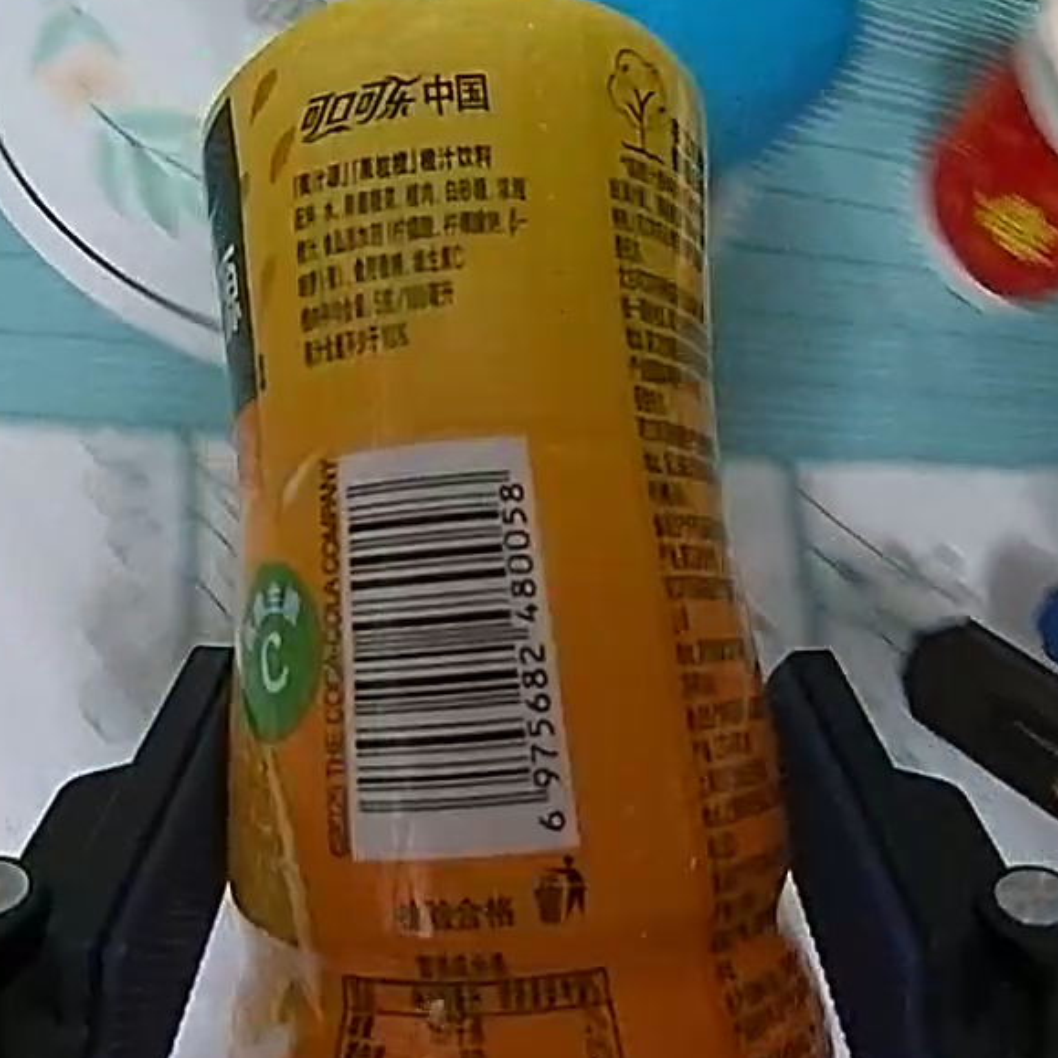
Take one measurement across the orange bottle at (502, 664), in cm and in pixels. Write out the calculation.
Real size ≈ 4.5 cm
Opposite edges: (238, 701), (747, 631)
Size in the image = √((747 − 238)² + (701 − 631)²) = 514 px
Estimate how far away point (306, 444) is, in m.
0.095
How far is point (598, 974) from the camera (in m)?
0.078
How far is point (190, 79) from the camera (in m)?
0.232
